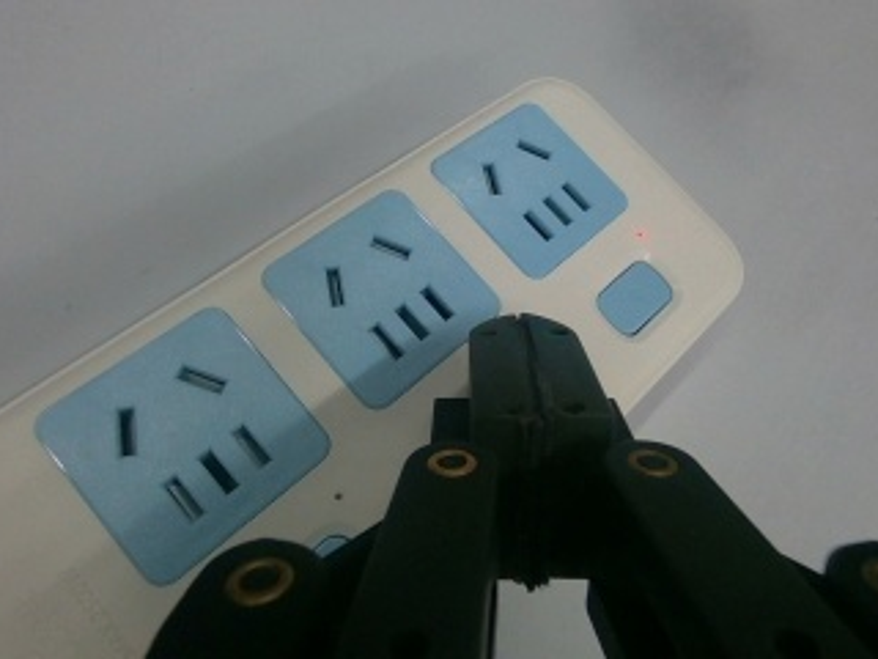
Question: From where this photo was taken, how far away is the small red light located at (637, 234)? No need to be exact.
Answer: Around 133 mm.

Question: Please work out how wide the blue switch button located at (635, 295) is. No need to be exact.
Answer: I'd say 12 mm.

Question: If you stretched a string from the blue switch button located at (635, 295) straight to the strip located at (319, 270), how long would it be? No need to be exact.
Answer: 65 mm

